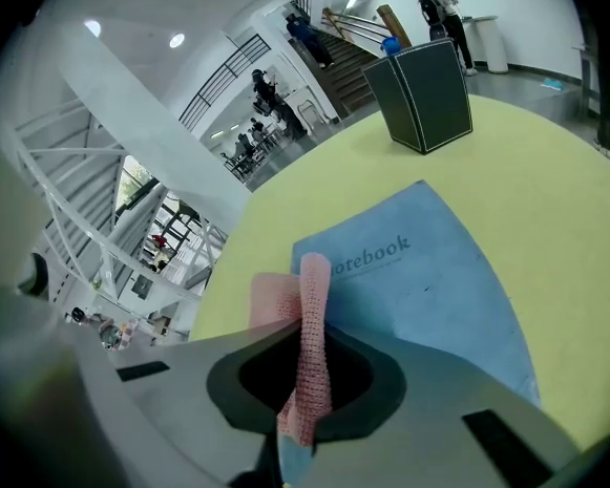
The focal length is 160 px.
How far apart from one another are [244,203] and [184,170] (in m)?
0.386

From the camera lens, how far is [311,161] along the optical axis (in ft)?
1.148

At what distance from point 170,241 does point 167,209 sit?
137.1cm

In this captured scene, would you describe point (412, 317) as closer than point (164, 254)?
Yes

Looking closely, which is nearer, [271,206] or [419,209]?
[419,209]

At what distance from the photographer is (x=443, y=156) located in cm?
12.9

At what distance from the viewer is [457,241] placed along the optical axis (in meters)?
0.077

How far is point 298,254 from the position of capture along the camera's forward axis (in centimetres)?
16.5

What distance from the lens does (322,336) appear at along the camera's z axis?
8.7 centimetres

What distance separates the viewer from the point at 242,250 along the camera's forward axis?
29.3cm

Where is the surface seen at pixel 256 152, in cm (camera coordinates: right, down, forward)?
(-143.2, -267.1, 420.5)

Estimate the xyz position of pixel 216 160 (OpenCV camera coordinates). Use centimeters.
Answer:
(-53.7, -50.5, 83.3)

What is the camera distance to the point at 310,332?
0.292 feet

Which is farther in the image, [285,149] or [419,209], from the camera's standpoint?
[285,149]

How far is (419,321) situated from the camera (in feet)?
0.235

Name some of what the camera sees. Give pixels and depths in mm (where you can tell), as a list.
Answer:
- table [562,178]
- cloth [313,294]: 101 mm
- notebook [436,283]: 76 mm
- pen holder [427,91]

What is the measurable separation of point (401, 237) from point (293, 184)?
272 mm

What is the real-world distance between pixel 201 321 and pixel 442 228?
0.350 metres
